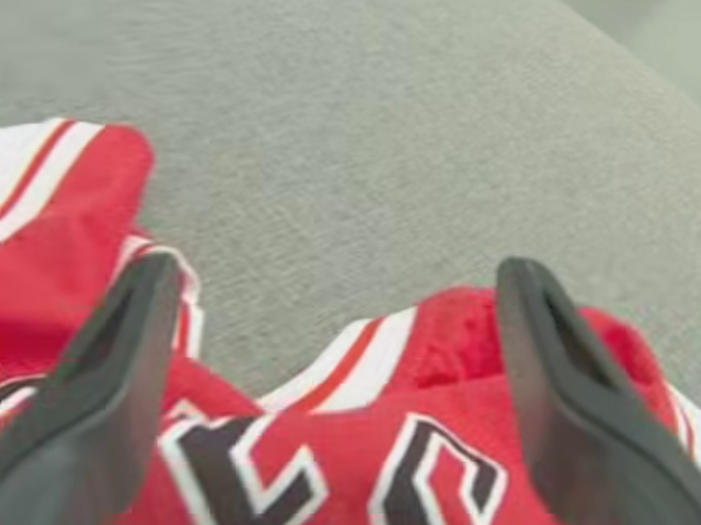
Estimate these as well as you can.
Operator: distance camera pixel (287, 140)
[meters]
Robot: 0.286 m
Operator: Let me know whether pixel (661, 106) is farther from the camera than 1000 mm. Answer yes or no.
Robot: No
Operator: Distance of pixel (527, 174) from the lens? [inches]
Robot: 13.3 in
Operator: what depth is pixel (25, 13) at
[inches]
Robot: 11.4 in
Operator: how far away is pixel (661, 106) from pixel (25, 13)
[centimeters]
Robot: 35.5 cm
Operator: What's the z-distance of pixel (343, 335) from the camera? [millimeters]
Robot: 219 mm
